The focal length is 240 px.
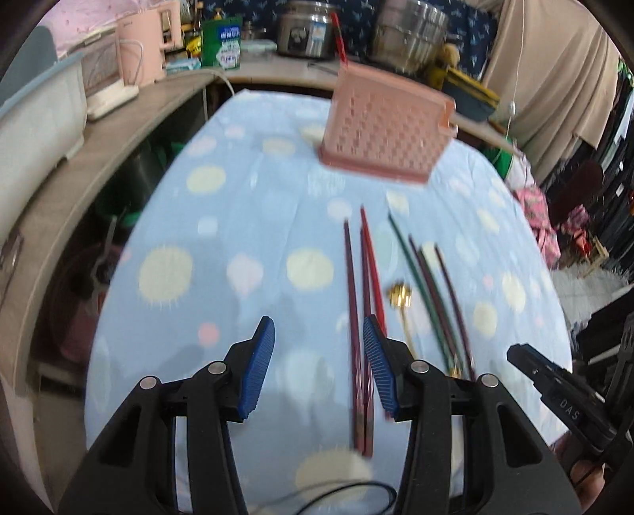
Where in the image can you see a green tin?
(222, 43)

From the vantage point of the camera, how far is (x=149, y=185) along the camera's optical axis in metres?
0.499

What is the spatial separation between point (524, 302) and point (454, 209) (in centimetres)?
18.7

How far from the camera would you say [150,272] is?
0.201 metres

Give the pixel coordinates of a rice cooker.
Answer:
(309, 28)

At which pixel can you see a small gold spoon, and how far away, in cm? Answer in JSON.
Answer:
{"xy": [402, 300], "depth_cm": 23.0}

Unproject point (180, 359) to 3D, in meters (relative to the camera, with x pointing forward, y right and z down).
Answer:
(0.167, -0.115, 0.086)

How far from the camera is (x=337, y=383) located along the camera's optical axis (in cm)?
18.3

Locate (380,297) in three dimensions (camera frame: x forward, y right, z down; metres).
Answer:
(0.231, 0.061, 0.040)

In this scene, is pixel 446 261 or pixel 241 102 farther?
pixel 241 102

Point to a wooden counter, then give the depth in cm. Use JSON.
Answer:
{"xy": [131, 118], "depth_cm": 29.1}

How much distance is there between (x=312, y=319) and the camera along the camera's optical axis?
8.27 inches

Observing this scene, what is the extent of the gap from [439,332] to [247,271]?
200 millimetres

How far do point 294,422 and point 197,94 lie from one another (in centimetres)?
75.2

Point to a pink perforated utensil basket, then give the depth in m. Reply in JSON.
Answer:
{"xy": [384, 126], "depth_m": 0.273}

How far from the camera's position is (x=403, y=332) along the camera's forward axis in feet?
0.714

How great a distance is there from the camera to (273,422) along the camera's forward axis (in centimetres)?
15.6

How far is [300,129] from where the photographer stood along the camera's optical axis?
380 millimetres

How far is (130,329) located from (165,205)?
15.2 cm

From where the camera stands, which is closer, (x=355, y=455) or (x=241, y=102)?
(x=355, y=455)

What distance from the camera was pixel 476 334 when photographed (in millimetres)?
227

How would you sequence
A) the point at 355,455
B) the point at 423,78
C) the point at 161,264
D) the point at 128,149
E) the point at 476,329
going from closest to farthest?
the point at 355,455 → the point at 161,264 → the point at 476,329 → the point at 128,149 → the point at 423,78

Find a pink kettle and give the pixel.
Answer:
[145,52]
